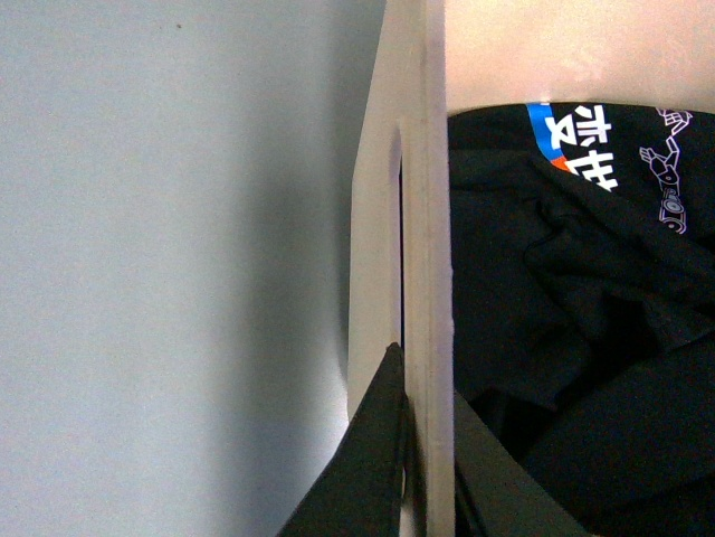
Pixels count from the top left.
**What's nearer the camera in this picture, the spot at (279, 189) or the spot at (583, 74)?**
The spot at (583, 74).

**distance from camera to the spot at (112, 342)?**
27.2 cm.

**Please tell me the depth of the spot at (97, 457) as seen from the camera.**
26.8 cm.

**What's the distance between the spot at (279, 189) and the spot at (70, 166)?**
12.9 cm.

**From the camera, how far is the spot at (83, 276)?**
27.2 cm.

